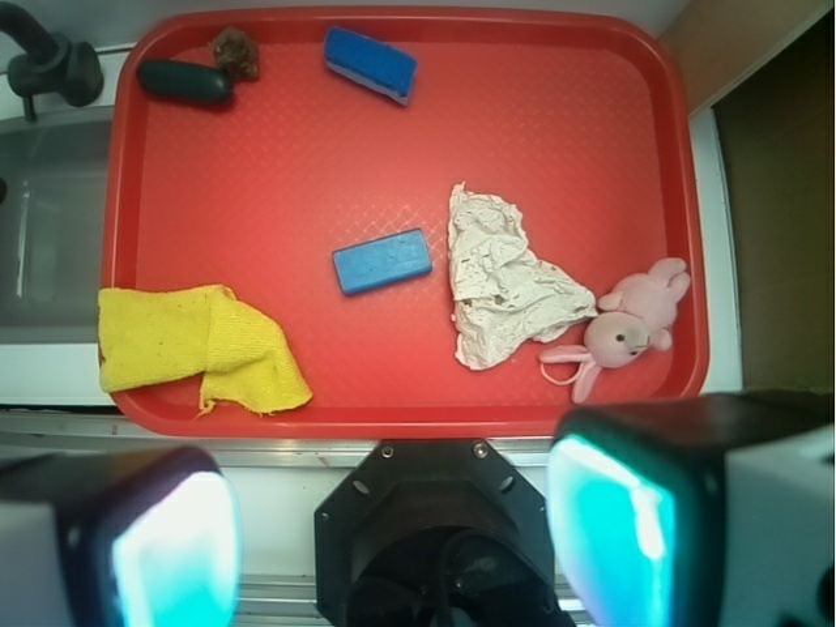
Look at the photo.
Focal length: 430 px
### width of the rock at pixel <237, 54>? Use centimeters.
3.2 centimeters.

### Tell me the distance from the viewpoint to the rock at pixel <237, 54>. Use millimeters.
308 millimeters.

